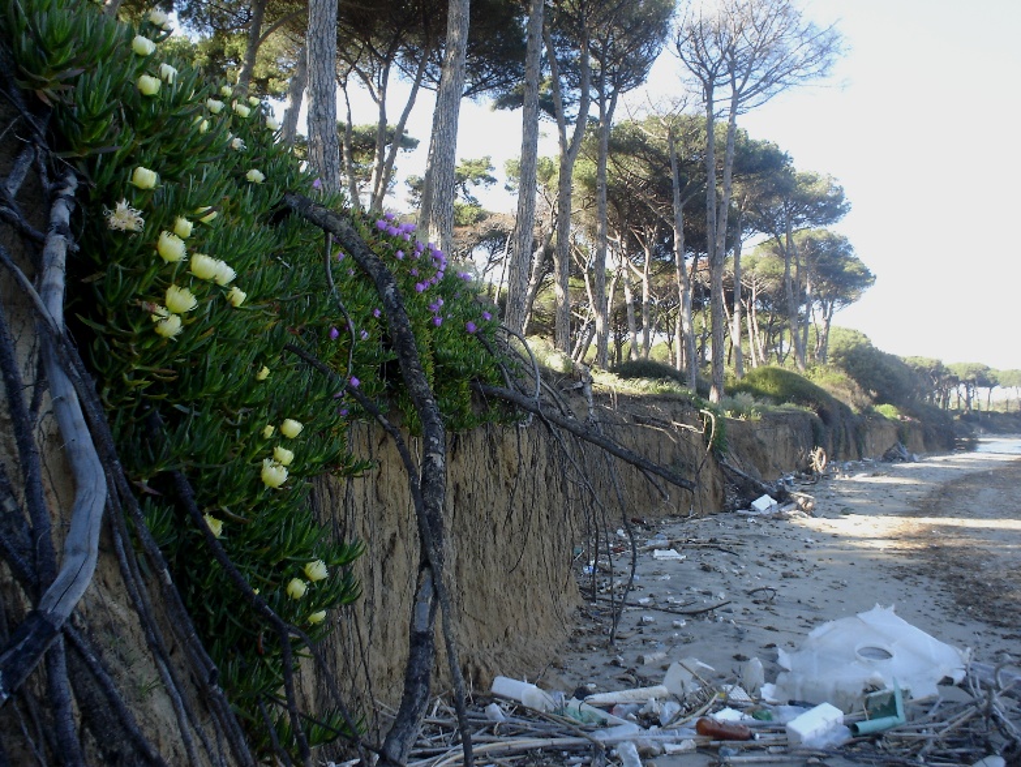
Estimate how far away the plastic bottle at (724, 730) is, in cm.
397.7
